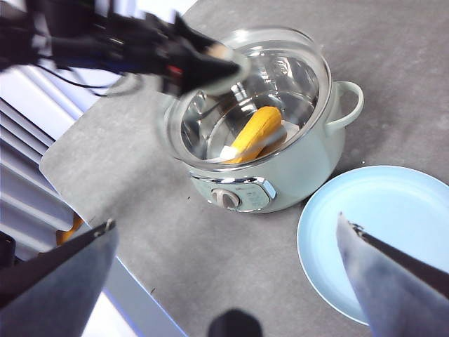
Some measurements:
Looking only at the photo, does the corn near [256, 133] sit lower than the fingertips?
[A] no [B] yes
A
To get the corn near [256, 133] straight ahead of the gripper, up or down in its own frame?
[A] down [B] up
A
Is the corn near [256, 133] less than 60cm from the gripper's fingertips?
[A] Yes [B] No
A
